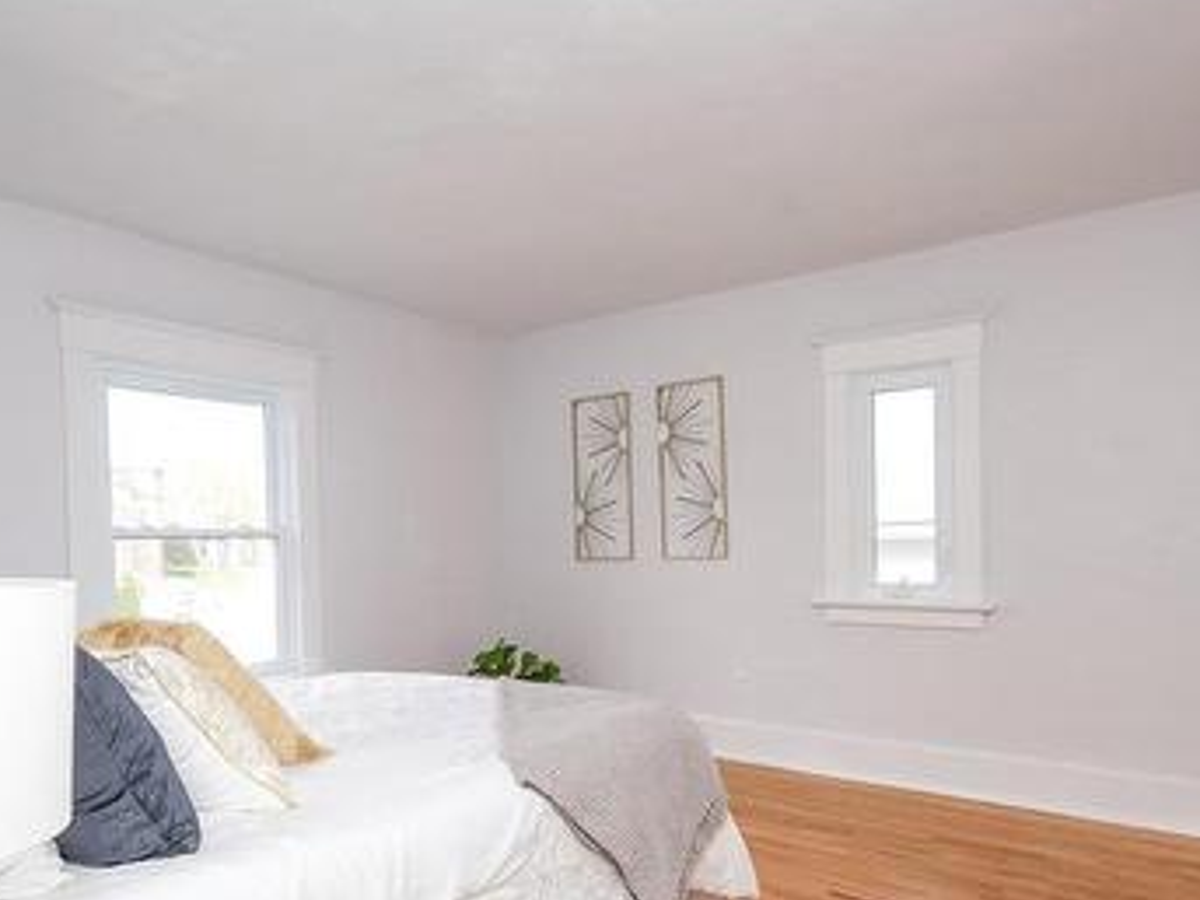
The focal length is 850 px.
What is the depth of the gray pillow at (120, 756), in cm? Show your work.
Edge pixels: (93, 654), (71, 864)
Actual size ≈ 36.6 cm
Size in pixels = √((93 - 71)² + (864 - 654)²) = 211 px
Distance from the camera = focal length · actual size / size in pixels = 850 · 36.6 / 211 = 147.4 cm
